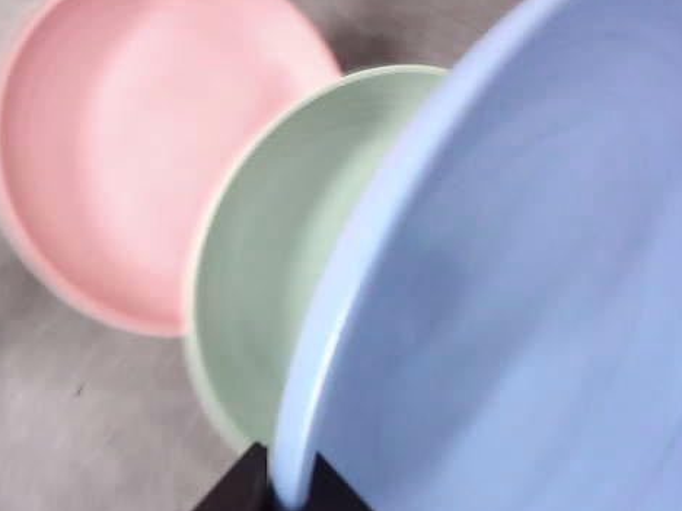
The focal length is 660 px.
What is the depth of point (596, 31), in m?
0.146
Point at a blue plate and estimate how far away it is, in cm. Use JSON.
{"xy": [510, 373], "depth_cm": 18.0}
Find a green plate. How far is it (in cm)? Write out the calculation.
Position in the image: (290, 192)
Opposite edges: (204, 404), (361, 72)
Size in pixels = sqrt((361 - 204)^2 + (404 - 72)^2) = 367 px
Real size: about 15.1 cm
Distance = focal length * real size / size in pixels = 660 * 15.1 / 367 = 27.2 cm
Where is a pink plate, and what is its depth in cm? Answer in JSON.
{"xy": [139, 83], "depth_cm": 37.0}
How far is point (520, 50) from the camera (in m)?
0.113
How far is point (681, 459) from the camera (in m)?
0.215
